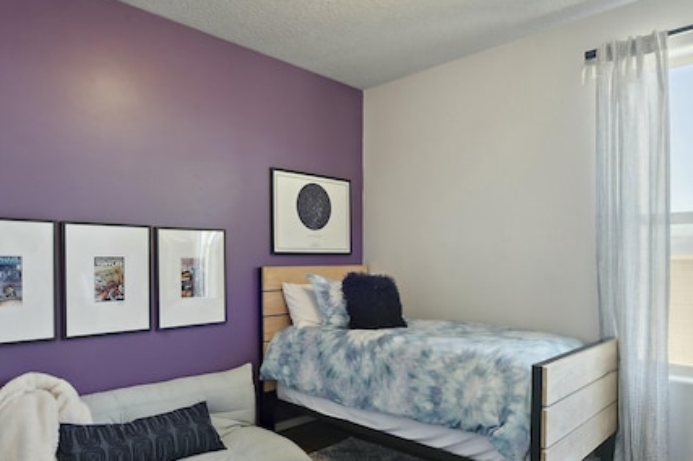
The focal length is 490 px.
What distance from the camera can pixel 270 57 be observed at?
365 cm

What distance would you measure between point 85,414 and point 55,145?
1.38 meters

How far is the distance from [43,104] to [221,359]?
1.79m

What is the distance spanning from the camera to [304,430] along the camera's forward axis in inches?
137

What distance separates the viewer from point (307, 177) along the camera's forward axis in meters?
3.83

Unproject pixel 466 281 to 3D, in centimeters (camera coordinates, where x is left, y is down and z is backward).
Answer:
(-86, 37, -355)

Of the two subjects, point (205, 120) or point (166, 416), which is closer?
point (166, 416)

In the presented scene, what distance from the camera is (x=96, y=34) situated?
2.78m

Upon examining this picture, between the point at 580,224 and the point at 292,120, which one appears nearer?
the point at 580,224

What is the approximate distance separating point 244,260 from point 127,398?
3.83ft

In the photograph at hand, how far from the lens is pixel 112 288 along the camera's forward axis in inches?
108

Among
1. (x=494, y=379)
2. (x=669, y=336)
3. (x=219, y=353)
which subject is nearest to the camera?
(x=494, y=379)

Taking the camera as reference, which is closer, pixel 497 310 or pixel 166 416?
pixel 166 416

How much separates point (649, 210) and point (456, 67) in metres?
1.69

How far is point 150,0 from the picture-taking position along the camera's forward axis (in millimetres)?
2869

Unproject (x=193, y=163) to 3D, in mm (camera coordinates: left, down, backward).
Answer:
(969, -421, -3168)

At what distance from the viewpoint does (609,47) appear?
9.47ft

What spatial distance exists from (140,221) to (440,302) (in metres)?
2.15

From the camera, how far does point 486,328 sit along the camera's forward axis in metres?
3.17

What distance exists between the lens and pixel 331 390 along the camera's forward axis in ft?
9.28

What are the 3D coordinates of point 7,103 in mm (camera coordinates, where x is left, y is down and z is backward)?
(1659, -617, -2453)

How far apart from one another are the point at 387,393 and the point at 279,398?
1.00 m

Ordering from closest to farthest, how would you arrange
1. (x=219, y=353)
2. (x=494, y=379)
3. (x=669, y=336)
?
1. (x=494, y=379)
2. (x=669, y=336)
3. (x=219, y=353)
